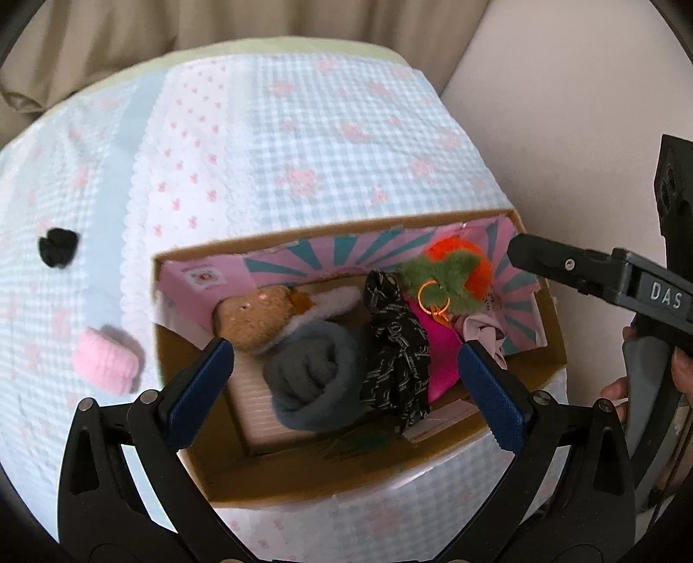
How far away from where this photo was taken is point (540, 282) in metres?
0.192

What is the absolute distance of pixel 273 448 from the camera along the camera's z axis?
0.526ft

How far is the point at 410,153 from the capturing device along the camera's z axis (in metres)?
0.285

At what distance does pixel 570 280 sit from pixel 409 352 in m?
0.093

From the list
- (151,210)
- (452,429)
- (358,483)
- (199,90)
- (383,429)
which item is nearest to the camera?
(358,483)

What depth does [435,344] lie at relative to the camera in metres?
0.179

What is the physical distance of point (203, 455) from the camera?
4.34 inches

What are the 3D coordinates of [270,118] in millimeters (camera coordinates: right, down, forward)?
(-87, -175, 265)

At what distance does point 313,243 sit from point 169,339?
10.4 cm

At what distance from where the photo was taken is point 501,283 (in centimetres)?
23.6

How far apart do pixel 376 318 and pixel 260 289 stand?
8.3 centimetres

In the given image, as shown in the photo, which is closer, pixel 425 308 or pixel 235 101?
pixel 425 308

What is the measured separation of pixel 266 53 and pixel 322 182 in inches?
12.39

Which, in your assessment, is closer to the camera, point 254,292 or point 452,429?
point 452,429

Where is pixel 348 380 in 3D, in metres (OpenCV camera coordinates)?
(0.002, 0.059, 0.131)

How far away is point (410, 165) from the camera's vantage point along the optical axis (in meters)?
0.278

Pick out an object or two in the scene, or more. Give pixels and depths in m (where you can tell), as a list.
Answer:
- magenta cloth [435,347]
- pink soft roll [106,362]
- grey rolled cloth [312,373]: 0.138 m
- black scrunchie [59,247]
- black patterned scarf [396,347]: 0.143 m
- cardboard box [303,481]: 0.117 m

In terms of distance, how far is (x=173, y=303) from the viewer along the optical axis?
13.6 cm
